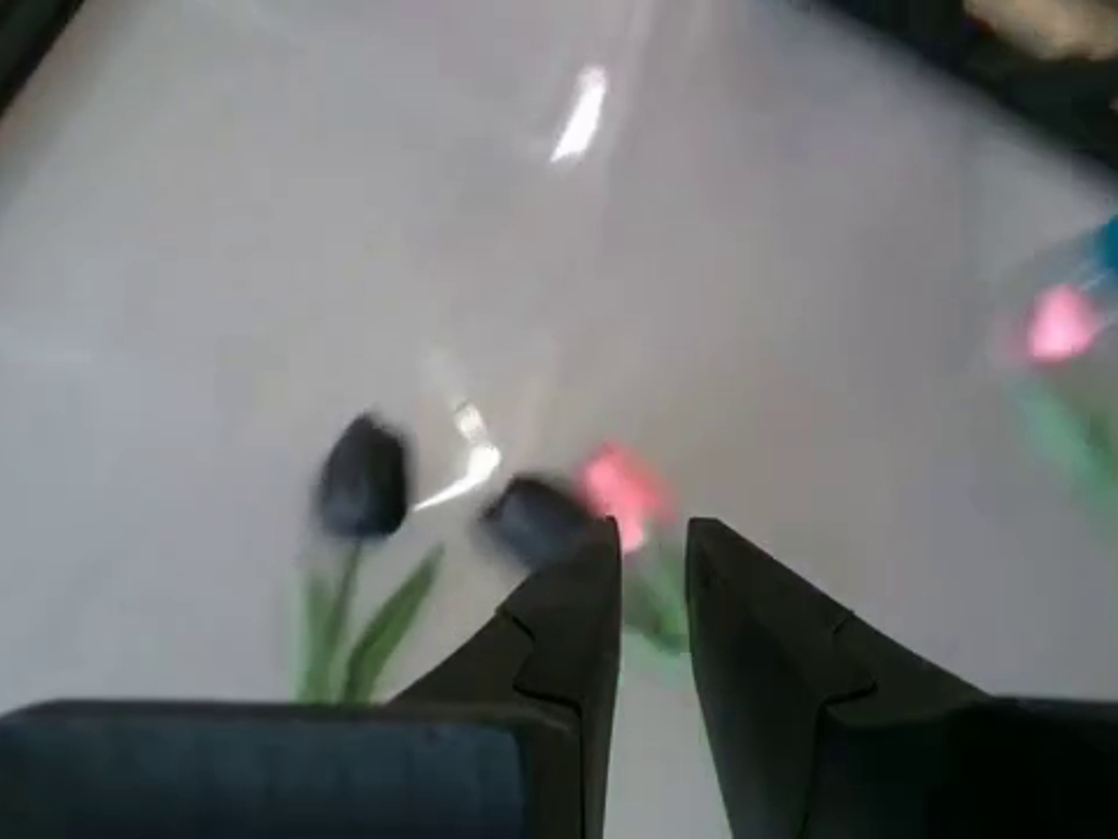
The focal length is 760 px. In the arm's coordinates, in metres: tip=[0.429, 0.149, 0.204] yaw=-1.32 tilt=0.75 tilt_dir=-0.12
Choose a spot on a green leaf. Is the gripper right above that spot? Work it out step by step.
Green leaf: pixel (383, 637)
Going straight down, the gripper lands at: (445, 645)
Offset right in the image ≈ -0.025 m
Offset up in the image ≈ 0.002 m
Image right, in the arm's axes = (cos(yaw), sin(yaw)) = (cos(-1.32), sin(-1.32)) = (0.248, -0.969)
Image up, in the arm's axes = (-sin(yaw), cos(yaw)) = (0.969, 0.248)
Move = offset right × image right + offset up × image up = -0.025 × (0.248, -0.969) + 0.002 × (0.969, 0.248) = (-0.004, 0.025) m
Goal = tip + move = (0.429, 0.149) + (-0.004, 0.025) = (0.425, 0.174) m
Length of the move = √((-0.004)² + 0.025²) = 0.025 m
Lined up (within 0.02 m)? 0.025 ≥ 0.02, so no
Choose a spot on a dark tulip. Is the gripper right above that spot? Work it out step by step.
Dark tulip: pixel (362, 481)
Going straight down, the gripper lands at: (445, 645)
Offset right in the image ≈ -0.040 m
Offset up in the image ≈ 0.055 m
Image right, in the arm's axes = (cos(yaw), sin(yaw)) = (cos(-1.32), sin(-1.32)) = (0.248, -0.969)
Image up, in the arm's axes = (-sin(yaw), cos(yaw)) = (0.969, 0.248)
Move = offset right × image right + offset up × image up = -0.040 × (0.248, -0.969) + 0.055 × (0.969, 0.248) = (0.043, 0.052) m
Goal = tip + move = (0.429, 0.149) + (0.043, 0.052) = (0.472, 0.201) m
Length of the move = √(0.043² + 0.052²) = 0.067 m
Lined up (within 0.02 m)? 0.067 ≥ 0.02, so no
